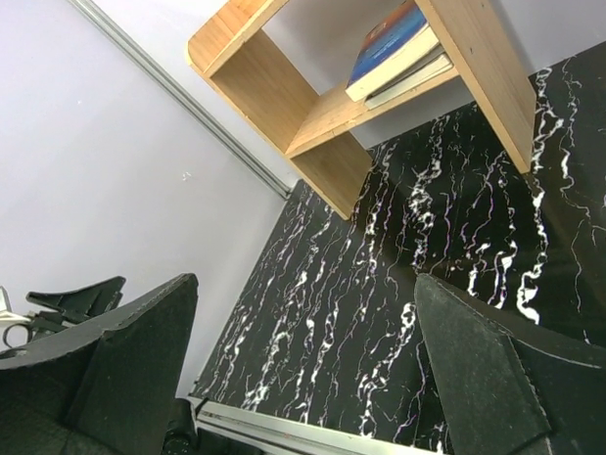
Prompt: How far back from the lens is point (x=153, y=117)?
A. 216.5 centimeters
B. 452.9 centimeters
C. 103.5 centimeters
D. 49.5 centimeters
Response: C. 103.5 centimeters

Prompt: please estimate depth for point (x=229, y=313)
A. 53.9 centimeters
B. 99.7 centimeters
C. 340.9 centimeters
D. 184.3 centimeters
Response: B. 99.7 centimeters

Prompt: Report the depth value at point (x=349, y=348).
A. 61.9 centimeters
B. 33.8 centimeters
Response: A. 61.9 centimeters

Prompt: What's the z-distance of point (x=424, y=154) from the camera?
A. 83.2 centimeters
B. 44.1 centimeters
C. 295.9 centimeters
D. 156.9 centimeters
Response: A. 83.2 centimeters

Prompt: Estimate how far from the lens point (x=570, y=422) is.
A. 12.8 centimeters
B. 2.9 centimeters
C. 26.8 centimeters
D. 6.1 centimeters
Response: D. 6.1 centimeters

